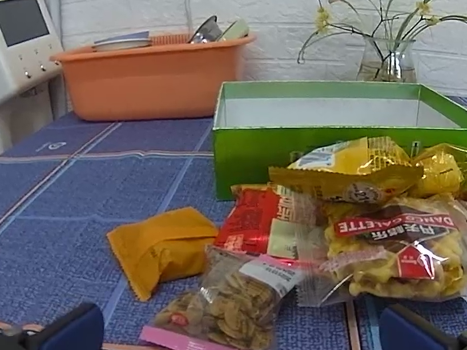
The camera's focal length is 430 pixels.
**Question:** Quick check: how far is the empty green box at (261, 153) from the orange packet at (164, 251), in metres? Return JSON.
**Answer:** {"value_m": 0.137}

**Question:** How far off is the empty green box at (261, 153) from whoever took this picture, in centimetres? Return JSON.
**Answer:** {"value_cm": 37.5}

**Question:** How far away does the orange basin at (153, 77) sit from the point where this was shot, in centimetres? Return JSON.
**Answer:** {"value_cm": 60.5}

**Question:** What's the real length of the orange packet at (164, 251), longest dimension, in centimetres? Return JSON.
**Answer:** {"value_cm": 8.1}

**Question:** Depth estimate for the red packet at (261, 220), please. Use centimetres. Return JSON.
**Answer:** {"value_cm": 30.6}

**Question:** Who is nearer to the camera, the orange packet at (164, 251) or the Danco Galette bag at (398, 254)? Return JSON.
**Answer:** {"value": "Danco Galette bag"}

